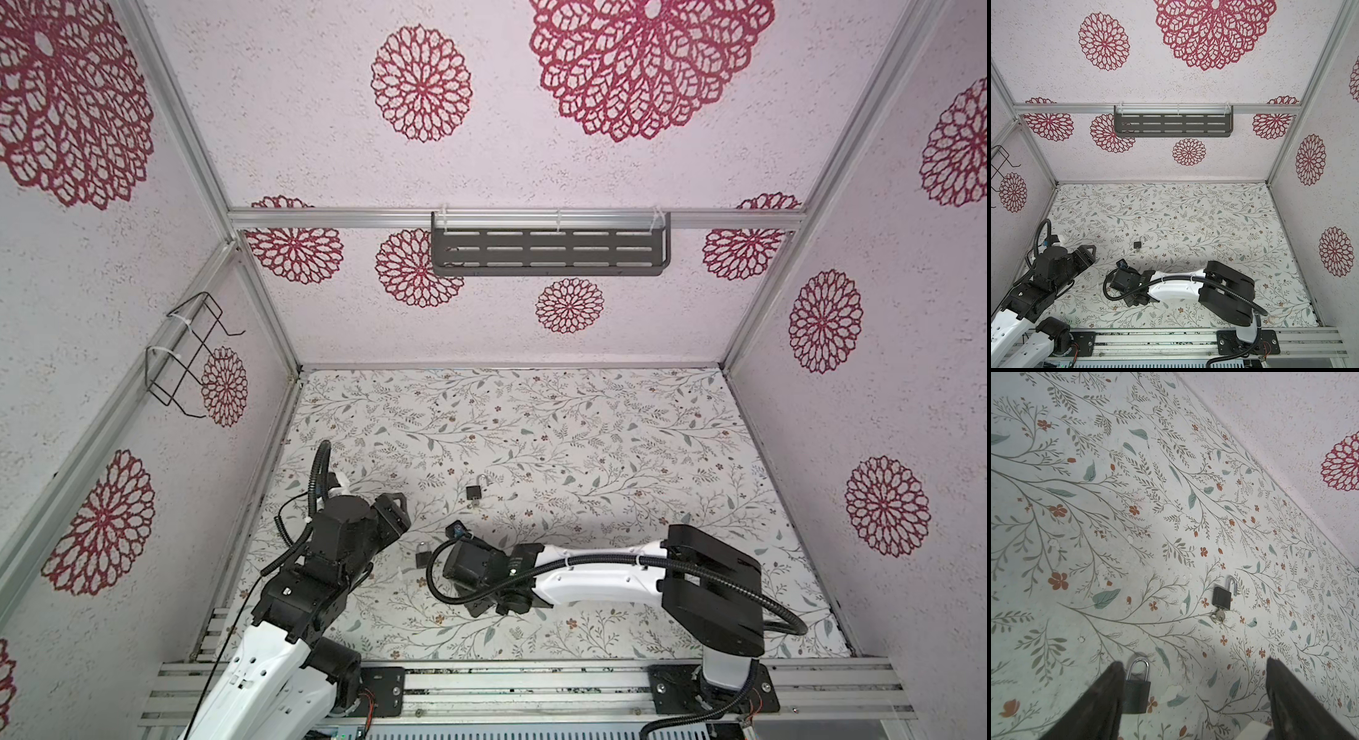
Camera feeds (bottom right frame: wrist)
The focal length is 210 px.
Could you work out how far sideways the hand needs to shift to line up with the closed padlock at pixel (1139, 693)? Left by 6.2 cm
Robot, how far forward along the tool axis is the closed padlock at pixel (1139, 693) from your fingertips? 7.5 cm
